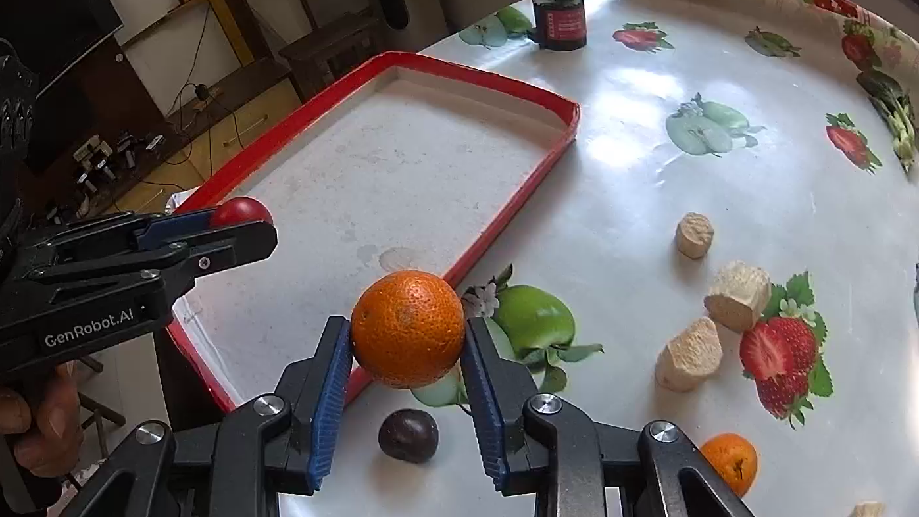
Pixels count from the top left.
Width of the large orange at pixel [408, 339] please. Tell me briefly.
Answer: The large orange at pixel [408, 339]: about 33mm.
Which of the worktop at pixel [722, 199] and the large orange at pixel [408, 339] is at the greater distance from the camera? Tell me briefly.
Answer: My answer is the worktop.
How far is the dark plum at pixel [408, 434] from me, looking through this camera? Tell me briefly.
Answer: It's 166mm away.
